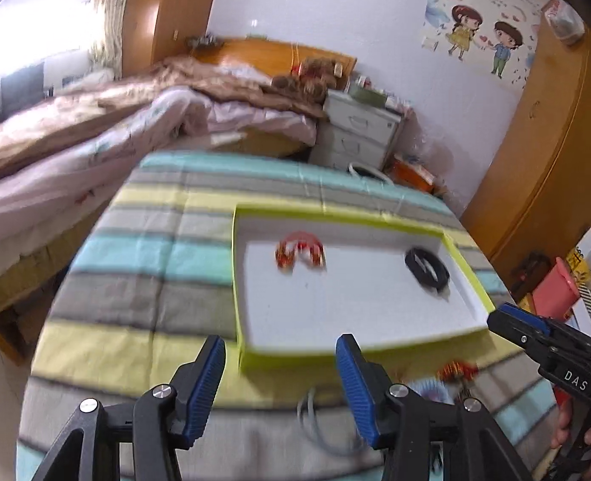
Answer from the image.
Please tell me the depth of the surface at (243, 287) as seen from the camera. In centimeters, please. No need to be exact.
21
How far away does the surface at (284, 183) sit from the point where this was shot in centimeters? No need to be exact.
37
Find the distance between the surface at (104, 87) and the surface at (295, 293). In centimeters, please. No need to be exact.
211
